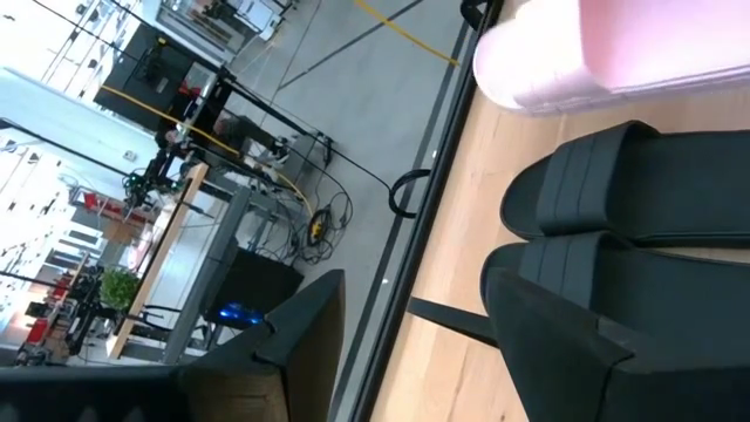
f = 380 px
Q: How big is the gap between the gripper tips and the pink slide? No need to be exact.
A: Roughly 260mm
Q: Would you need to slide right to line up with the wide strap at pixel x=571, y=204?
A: Yes
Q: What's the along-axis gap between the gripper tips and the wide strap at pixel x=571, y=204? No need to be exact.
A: Roughly 180mm
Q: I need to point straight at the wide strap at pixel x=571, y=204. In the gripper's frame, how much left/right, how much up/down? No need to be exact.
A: Right by 138mm, then down by 36mm
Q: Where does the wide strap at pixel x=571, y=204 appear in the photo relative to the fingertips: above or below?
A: Above
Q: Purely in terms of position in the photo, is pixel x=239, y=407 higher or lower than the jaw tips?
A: Lower
